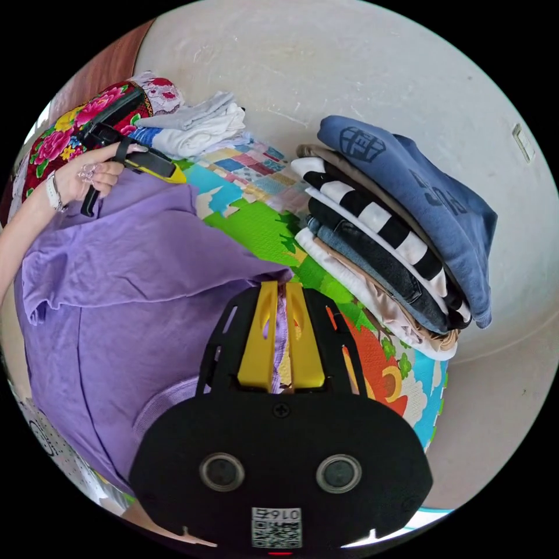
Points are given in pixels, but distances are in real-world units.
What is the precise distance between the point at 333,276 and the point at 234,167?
51.6 cm

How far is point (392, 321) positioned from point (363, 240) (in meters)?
0.204

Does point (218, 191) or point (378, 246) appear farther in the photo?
point (218, 191)

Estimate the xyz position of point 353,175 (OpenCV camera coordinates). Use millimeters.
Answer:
(133, -201, 242)

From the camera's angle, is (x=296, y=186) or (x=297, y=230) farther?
(x=296, y=186)

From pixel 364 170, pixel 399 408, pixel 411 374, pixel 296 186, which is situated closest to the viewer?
pixel 364 170

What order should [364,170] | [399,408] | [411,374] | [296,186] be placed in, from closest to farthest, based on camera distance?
[364,170], [399,408], [411,374], [296,186]

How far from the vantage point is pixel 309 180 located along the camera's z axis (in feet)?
0.896

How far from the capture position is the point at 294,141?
1.843 feet

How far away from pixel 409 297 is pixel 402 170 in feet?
0.759

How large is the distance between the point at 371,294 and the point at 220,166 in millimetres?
630

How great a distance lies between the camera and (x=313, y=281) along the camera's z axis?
36.0 centimetres

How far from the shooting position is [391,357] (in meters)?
0.331

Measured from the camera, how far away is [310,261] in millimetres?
384

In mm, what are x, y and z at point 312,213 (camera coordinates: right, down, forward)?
(71, -159, 338)

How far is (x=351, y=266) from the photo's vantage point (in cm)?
35.2

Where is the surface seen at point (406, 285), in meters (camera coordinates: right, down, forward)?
(0.240, -0.003, 0.259)

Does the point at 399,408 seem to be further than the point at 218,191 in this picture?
No

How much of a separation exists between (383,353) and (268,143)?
94.7cm

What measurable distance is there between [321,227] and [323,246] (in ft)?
0.145

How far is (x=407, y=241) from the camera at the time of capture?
219 millimetres

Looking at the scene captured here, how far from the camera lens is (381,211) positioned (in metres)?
0.233

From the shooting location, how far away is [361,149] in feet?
0.655
